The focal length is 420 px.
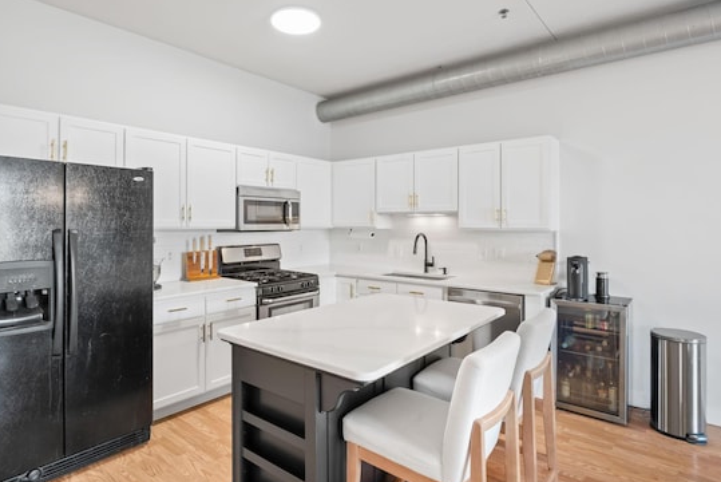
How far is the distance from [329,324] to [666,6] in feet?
11.0

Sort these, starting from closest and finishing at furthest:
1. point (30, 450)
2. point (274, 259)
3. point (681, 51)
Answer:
point (30, 450) < point (681, 51) < point (274, 259)

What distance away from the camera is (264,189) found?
419cm

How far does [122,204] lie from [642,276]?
3.91m

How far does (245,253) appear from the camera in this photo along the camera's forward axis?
171 inches

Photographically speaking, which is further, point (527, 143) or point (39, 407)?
point (527, 143)

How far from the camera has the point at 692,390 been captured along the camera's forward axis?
298 centimetres

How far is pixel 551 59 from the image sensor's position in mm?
3577

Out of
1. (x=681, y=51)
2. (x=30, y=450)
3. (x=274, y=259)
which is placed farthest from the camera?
(x=274, y=259)

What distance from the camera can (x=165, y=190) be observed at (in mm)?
3390

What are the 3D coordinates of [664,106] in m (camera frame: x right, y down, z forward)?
(2.38, -1.06, 3.39)

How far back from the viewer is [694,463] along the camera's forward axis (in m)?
2.71

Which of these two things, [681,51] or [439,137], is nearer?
[681,51]

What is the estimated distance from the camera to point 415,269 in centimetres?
482

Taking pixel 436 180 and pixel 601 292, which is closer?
pixel 601 292

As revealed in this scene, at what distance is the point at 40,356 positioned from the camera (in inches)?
91.0

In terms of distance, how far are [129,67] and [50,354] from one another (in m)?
2.42

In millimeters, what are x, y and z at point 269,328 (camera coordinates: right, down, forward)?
(-440, 418, 2039)

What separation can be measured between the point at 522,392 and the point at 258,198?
293cm

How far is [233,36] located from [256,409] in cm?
305

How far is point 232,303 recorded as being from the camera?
354cm

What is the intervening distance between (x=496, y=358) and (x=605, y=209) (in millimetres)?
2753

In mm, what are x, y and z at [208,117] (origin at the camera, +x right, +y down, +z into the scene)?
(-1521, -1233, 4125)
